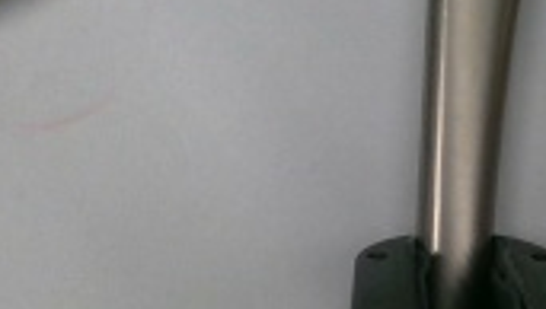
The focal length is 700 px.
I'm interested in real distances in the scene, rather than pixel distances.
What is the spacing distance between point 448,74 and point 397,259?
0.033m

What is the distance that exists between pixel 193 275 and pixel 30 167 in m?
0.032

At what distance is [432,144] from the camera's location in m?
0.099

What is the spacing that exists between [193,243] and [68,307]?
0.076 feet

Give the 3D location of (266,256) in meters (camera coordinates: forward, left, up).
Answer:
(0.111, 0.001, -0.016)

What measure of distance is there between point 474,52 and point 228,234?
4.7 centimetres

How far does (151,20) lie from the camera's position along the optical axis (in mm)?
118

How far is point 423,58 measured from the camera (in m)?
0.109

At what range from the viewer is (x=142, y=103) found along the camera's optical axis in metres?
0.117

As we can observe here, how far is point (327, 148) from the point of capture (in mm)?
111

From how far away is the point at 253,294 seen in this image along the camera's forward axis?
0.111 meters

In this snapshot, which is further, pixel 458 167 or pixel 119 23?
pixel 119 23

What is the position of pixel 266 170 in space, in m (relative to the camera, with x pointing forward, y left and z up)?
(0.112, 0.001, -0.003)

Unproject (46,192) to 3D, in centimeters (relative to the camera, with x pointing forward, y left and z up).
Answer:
(11.9, 3.6, -0.7)

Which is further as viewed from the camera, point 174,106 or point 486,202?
point 174,106

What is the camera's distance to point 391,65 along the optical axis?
11.0cm

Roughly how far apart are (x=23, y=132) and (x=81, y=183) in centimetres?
1.3

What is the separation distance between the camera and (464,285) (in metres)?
0.085

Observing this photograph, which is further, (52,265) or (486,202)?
(52,265)

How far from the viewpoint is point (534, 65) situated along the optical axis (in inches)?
4.15

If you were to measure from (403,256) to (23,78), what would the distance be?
0.230ft
